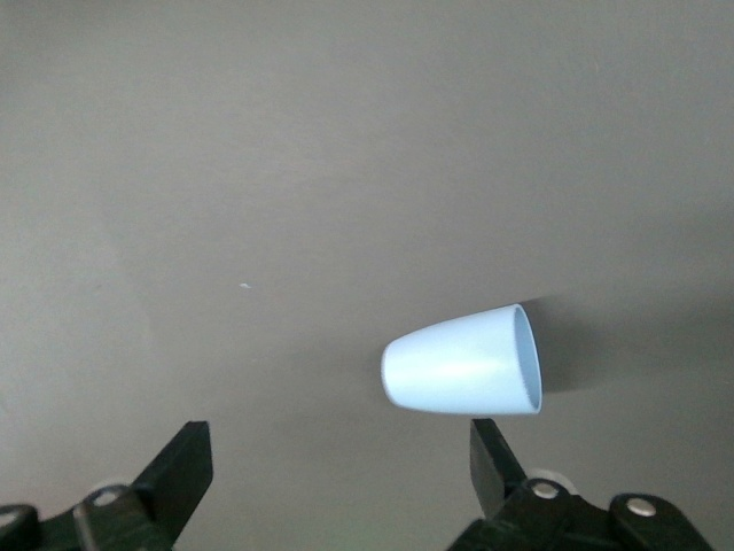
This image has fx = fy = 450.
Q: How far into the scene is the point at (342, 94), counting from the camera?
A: 0.347 m
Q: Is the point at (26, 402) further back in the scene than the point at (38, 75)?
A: yep
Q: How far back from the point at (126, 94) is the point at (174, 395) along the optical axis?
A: 0.077 m
